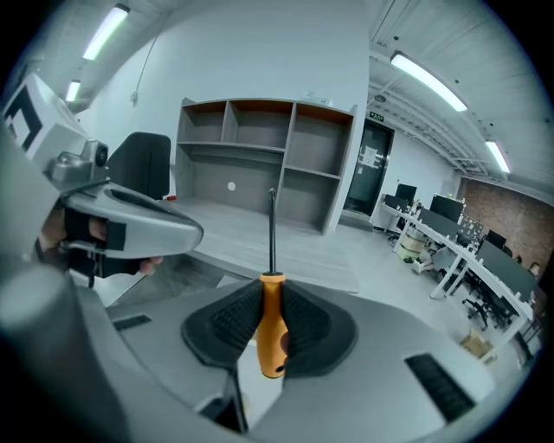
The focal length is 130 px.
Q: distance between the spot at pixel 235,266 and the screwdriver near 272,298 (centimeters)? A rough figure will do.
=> Close to 27 centimeters.
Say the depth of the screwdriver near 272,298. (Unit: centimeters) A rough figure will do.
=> Maybe 10 centimeters.
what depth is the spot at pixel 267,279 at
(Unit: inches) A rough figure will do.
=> 4 inches, roughly.
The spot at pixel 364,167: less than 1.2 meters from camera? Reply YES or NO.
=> NO
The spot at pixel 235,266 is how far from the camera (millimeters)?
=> Approximately 345 millimeters.
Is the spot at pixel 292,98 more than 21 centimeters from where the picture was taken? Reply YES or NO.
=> YES
